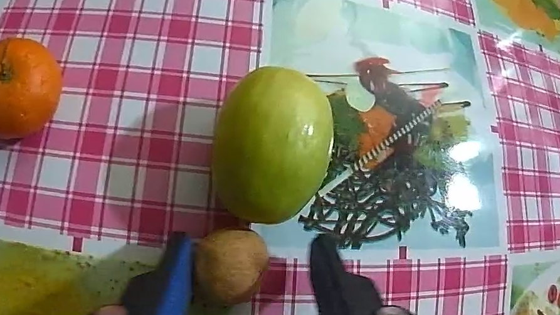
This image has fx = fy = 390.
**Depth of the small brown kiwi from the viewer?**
Maybe 0.111 m.

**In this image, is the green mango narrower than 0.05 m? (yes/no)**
yes

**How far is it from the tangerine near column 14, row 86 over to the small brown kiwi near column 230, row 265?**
Around 0.091 m, point to point.

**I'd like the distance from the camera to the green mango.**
Around 0.109 m.

